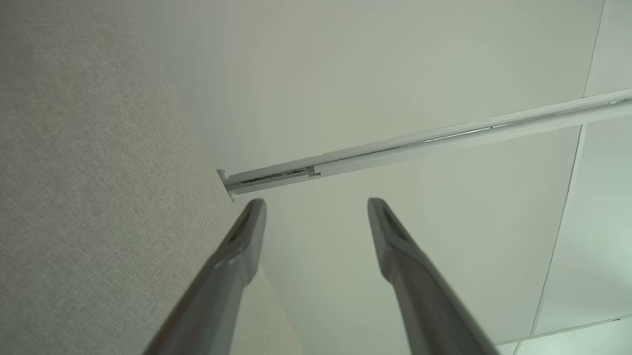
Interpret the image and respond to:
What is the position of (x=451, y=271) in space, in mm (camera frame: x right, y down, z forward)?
(511, 356, 936)

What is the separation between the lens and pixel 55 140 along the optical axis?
17.2 cm

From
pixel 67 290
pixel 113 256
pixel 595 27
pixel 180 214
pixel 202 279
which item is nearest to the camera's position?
pixel 202 279

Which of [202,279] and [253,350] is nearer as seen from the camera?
[202,279]

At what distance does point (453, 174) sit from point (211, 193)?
2.228 ft

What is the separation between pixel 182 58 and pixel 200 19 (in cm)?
9.9

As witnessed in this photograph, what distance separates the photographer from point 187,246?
0.28m

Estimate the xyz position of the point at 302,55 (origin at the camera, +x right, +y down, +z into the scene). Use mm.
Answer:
(-32, -289, 620)

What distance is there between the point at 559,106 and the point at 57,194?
0.99 metres

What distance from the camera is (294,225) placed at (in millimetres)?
833

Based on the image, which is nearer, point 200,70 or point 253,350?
point 253,350

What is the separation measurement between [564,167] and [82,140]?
3.572 ft

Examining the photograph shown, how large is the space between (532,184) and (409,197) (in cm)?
39.2

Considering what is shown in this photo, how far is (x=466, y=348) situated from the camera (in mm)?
49

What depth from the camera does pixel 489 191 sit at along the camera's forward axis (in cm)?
78.3

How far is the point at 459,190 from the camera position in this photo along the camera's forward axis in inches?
30.77

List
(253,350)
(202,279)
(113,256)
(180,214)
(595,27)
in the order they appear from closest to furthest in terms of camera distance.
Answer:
(202,279)
(113,256)
(180,214)
(253,350)
(595,27)

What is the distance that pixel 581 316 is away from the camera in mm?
1089

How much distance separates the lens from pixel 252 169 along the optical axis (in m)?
0.76

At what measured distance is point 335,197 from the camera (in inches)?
30.99

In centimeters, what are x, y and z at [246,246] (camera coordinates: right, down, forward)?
(-2.2, 2.2, 8.2)

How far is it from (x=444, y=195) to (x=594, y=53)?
521mm

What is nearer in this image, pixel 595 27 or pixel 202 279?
pixel 202 279
